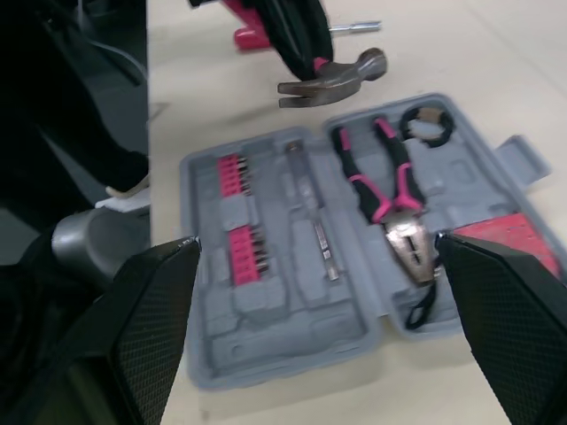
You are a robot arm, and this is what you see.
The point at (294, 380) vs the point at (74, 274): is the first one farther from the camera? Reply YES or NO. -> NO
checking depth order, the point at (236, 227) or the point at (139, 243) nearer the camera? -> The point at (236, 227)
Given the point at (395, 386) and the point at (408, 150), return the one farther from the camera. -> The point at (408, 150)
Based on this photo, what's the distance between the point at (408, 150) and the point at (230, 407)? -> 22.7 cm
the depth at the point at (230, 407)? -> 20.8 cm
